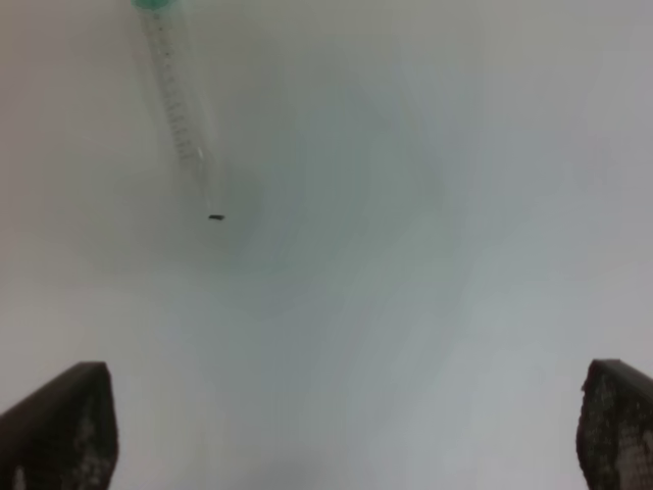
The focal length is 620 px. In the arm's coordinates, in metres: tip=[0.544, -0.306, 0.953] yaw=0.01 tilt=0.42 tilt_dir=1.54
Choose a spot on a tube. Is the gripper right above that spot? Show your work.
Tube: pixel (176, 97)
Going straight down, the gripper lands at: (312, 311)
Gap right in the image ≈ -0.072 m
Gap up in the image ≈ 0.114 m
Image right, in the arm's axes = (cos(yaw), sin(yaw)) = (cos(0.01), sin(0.01)) = (1.000, 0.010)
Image up, in the arm's axes = (-sin(yaw), cos(yaw)) = (-0.010, 1.000)
Move = gap right × image right + gap up × image up = -0.072 × (1.000, 0.010) + 0.114 × (-0.010, 1.000) = (-0.073, 0.113) m
Target = tip + move = (0.544, -0.306) + (-0.073, 0.113) = (0.471, -0.193) m
Length of the move = √((-0.073)² + 0.113²) = 0.135 m
Lined up (within 0.02 m)? 0.135 ≥ 0.02, so no
